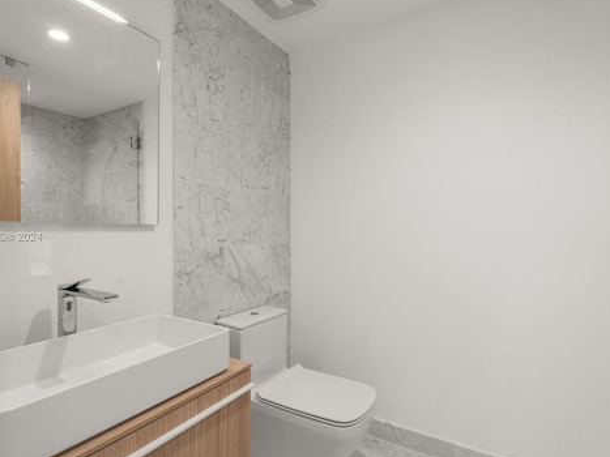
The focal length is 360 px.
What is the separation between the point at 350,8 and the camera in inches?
78.8

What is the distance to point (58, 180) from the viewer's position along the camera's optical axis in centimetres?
124

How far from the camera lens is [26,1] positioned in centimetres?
116

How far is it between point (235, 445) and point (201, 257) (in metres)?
0.86

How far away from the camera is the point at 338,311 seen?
2260mm

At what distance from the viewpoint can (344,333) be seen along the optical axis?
224cm

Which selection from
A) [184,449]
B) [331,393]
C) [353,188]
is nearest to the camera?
[184,449]

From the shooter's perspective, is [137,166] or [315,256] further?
[315,256]

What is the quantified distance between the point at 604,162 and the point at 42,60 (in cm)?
224

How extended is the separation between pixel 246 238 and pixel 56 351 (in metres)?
1.09

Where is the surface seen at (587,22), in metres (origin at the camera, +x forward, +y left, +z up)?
(1.66, -1.24, 0.90)

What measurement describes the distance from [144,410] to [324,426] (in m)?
0.83

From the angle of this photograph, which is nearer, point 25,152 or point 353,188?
point 25,152

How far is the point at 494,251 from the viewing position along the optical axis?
72.2 inches

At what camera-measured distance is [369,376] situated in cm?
216

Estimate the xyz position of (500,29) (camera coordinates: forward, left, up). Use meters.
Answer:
(1.84, -0.96, 0.98)

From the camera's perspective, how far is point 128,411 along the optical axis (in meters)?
0.90

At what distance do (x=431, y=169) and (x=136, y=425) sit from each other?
1.77 metres

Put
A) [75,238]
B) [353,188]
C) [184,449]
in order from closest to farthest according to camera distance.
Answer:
[184,449] < [75,238] < [353,188]

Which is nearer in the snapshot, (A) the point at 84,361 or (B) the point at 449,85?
(A) the point at 84,361

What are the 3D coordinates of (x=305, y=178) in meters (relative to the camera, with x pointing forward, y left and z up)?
(2.41, 0.00, 0.33)

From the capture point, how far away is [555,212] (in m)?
1.71

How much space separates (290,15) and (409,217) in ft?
4.28
